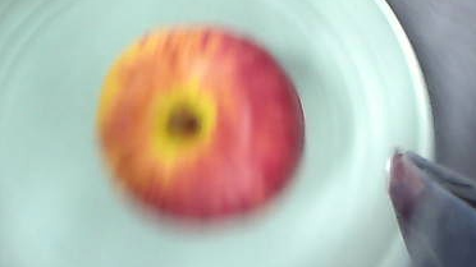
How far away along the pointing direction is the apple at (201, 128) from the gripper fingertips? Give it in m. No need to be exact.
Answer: The apple at (201, 128): 0.03m.
